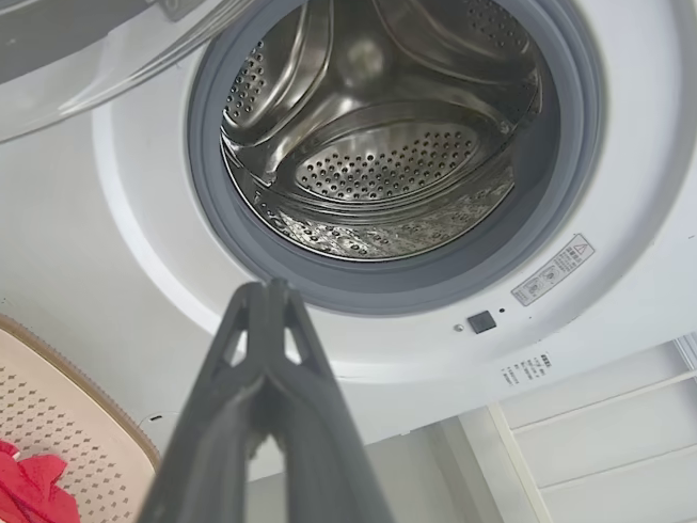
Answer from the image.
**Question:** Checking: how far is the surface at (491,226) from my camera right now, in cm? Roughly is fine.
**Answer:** 53 cm.

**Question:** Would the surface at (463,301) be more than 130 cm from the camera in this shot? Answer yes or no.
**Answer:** No.

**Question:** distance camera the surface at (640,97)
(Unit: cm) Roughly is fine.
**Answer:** 43 cm.

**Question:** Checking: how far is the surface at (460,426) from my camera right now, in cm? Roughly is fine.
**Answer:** 209 cm.

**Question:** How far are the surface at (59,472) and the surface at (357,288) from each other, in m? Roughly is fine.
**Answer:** 0.36 m.

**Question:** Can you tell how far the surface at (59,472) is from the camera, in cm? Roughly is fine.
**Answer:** 51 cm.

